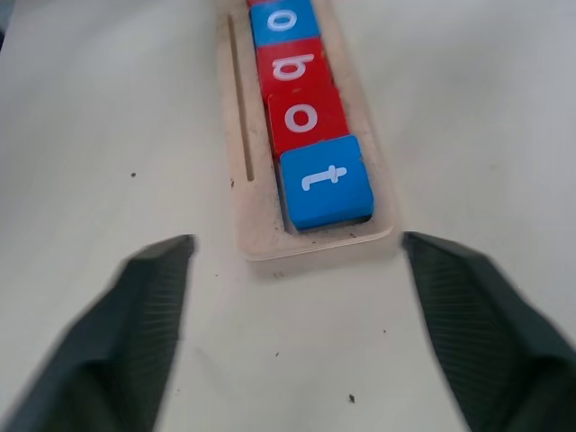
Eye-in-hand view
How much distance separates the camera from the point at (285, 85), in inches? 6.5 inches from the camera.
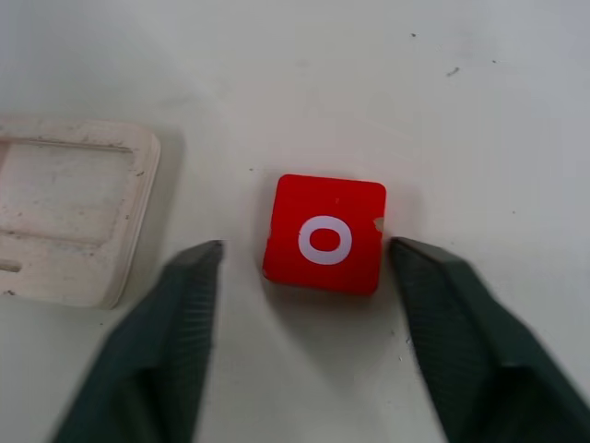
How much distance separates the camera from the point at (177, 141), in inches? 5.2 inches from the camera.
